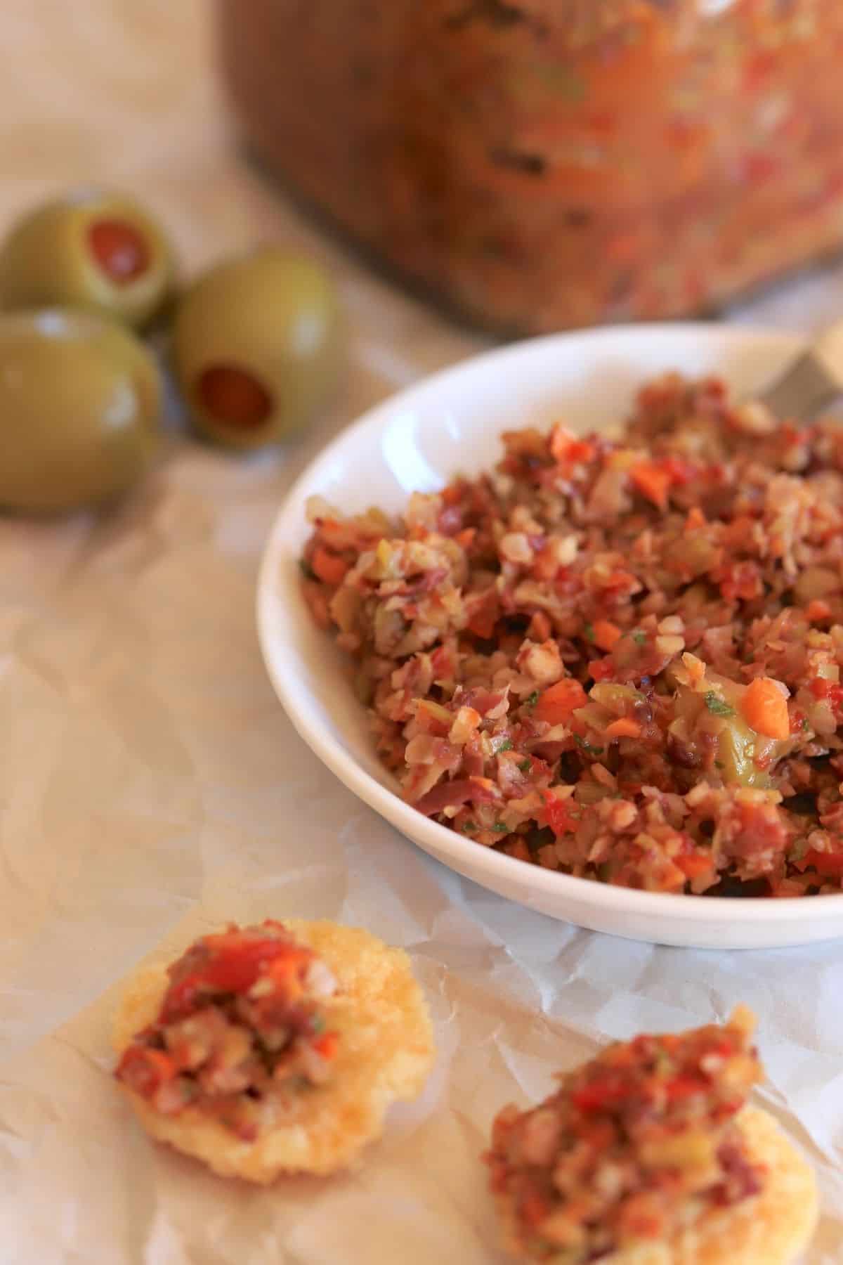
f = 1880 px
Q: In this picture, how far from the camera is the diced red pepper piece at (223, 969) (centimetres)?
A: 19.6 centimetres
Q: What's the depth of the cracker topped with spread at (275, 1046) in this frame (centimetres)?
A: 19.2 centimetres
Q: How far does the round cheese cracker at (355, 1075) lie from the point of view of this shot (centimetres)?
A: 19.6 centimetres
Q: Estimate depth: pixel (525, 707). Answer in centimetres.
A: 21.6 centimetres
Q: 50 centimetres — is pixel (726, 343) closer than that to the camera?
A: yes
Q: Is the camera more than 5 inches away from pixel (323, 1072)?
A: yes
